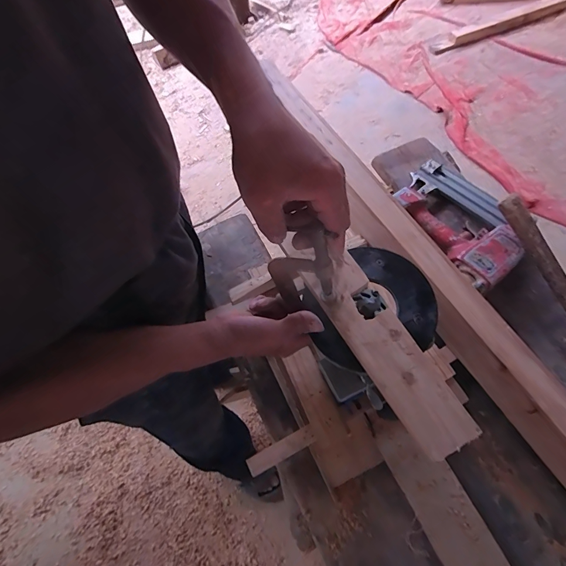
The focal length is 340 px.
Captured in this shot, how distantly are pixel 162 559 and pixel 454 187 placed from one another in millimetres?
1249

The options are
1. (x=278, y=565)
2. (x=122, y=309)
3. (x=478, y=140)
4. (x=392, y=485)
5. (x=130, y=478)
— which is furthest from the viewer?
(x=478, y=140)

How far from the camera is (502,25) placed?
204.6 centimetres

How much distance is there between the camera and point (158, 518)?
1.043m

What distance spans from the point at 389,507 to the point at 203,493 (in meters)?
0.769

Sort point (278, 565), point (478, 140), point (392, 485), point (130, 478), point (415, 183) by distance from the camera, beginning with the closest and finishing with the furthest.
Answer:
point (392, 485) < point (415, 183) < point (278, 565) < point (130, 478) < point (478, 140)

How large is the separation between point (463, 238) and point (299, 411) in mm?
421

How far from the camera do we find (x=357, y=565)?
47.3 cm

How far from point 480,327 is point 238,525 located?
0.949 meters

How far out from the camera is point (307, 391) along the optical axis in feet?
1.638

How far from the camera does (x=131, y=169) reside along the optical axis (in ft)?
0.911

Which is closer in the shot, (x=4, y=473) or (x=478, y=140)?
(x=4, y=473)

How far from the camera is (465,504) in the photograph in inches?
39.58

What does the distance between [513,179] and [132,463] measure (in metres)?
1.910

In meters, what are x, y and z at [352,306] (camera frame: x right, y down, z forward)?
(0.079, 0.026, 0.389)

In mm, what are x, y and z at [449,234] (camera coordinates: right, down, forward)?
(303, -88, 626)

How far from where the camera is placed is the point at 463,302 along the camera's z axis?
510 millimetres

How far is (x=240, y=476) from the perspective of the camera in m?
1.041

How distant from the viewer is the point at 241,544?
39.74 inches

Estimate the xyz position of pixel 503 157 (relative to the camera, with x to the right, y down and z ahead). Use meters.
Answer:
(1.012, -0.575, 1.578)

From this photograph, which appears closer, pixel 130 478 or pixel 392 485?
pixel 392 485

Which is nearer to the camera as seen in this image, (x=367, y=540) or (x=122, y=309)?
(x=122, y=309)

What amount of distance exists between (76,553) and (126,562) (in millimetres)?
159
